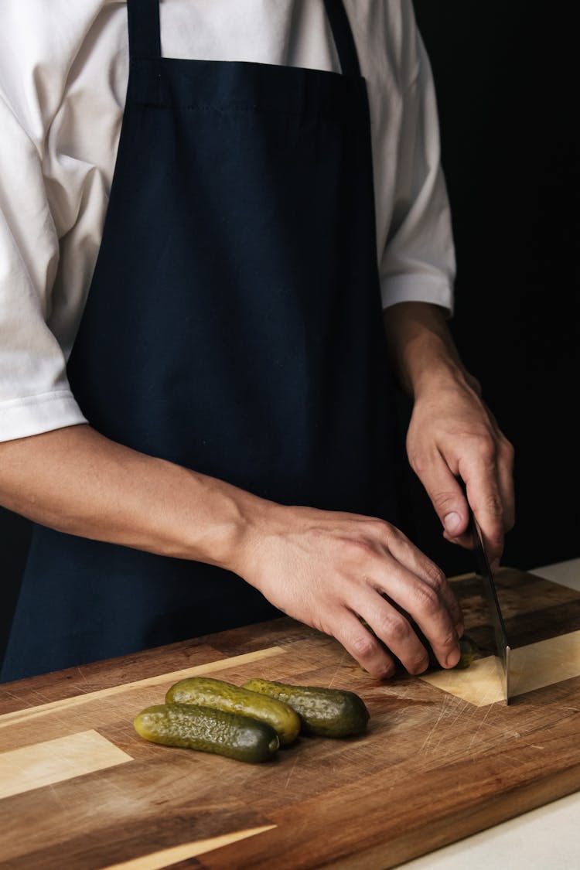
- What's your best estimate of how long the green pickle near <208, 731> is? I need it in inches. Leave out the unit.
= 3.9
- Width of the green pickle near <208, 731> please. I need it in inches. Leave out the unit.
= 1.1
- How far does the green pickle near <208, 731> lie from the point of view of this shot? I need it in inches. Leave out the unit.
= 43.2
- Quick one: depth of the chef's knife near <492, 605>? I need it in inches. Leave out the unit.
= 49.2
